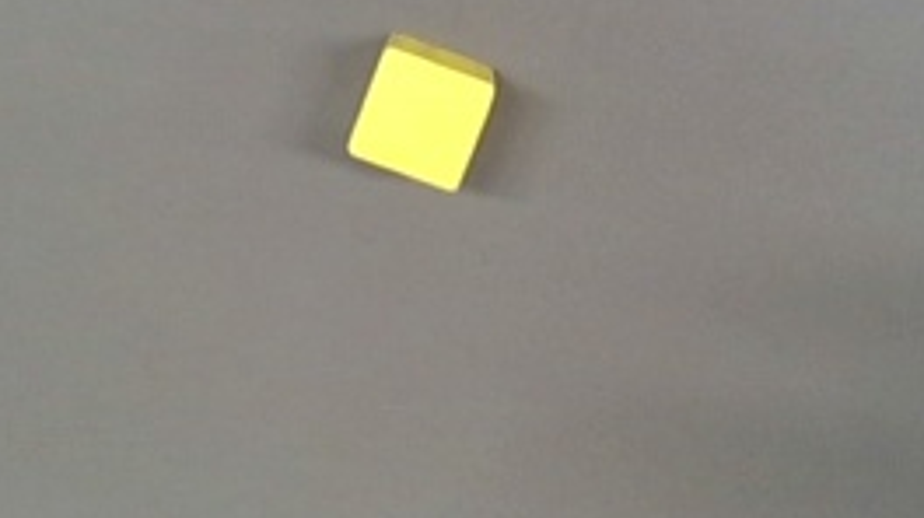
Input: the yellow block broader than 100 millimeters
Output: no
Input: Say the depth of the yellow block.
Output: approx. 567 millimeters
